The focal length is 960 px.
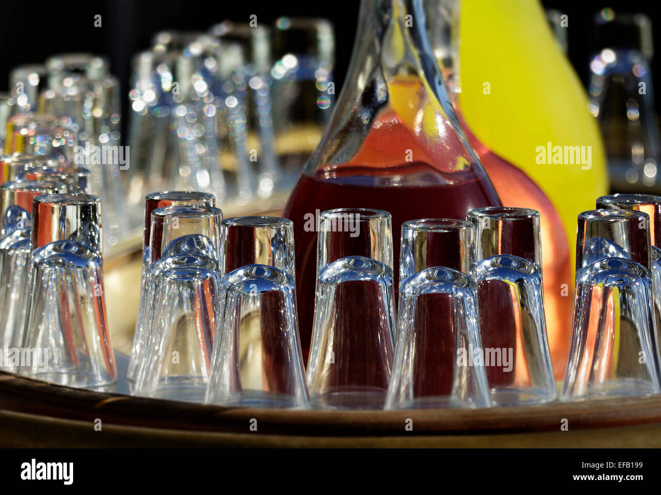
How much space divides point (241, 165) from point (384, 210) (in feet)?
1.98

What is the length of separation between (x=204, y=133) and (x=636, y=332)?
0.59 m

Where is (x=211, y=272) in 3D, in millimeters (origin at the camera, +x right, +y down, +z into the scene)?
(-46, 9, 369)

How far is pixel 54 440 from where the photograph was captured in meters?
0.32

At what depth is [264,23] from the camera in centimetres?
218

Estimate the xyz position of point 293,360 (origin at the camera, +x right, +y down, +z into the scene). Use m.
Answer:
(-0.01, 0.04, 0.34)

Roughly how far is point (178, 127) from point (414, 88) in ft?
1.60

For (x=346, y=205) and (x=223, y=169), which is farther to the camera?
(x=223, y=169)

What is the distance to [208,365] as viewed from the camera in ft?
1.19

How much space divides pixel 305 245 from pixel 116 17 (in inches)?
72.3

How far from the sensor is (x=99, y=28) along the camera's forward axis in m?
2.09

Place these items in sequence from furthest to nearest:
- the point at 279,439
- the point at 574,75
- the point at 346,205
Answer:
the point at 574,75
the point at 346,205
the point at 279,439

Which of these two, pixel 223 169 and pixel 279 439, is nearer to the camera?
pixel 279 439

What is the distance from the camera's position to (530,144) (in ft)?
1.64

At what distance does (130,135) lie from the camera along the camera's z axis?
96 cm

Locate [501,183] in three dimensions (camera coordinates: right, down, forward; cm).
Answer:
(8, -3, 47)

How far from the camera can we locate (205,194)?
405mm

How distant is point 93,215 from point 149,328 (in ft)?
0.17

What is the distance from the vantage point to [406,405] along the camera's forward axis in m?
0.32

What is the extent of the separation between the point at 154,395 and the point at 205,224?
0.07 metres

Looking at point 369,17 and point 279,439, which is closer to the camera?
point 279,439

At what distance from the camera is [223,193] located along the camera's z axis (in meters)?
0.90

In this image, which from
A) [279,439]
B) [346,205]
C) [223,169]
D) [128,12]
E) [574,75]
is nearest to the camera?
[279,439]
